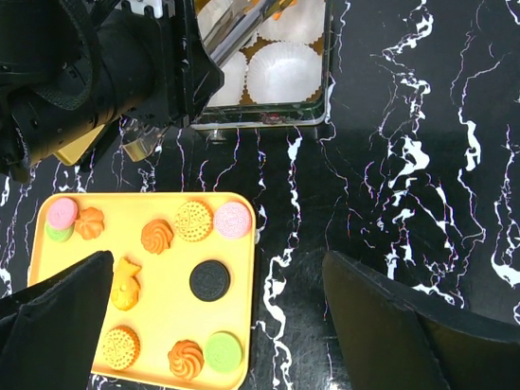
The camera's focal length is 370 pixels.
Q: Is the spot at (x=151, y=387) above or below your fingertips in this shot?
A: below
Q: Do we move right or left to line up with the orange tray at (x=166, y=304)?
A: left
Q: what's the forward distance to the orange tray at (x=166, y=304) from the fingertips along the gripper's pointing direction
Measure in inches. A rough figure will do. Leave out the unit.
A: 5
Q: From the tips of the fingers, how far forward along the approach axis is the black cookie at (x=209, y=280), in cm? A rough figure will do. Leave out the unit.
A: 13
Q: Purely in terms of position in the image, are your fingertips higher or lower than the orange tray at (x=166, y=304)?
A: higher
